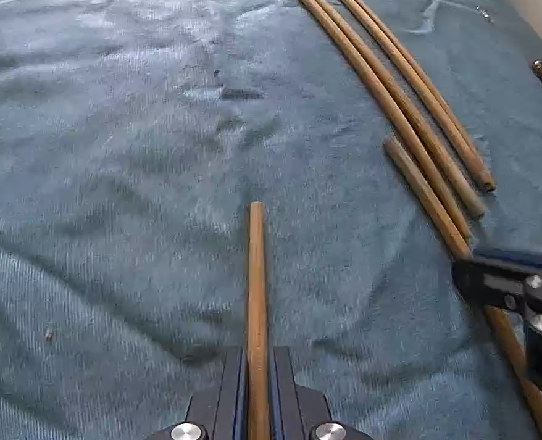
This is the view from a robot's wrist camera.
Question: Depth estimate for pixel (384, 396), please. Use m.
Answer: That's 0.126 m.

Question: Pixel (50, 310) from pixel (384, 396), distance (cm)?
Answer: Best guess: 12.7 cm.

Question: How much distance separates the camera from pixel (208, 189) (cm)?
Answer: 15.3 cm, roughly.

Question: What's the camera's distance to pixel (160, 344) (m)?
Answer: Close to 0.121 m.

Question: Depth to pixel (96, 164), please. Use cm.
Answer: Looks like 14.9 cm.

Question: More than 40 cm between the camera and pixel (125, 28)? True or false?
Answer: False

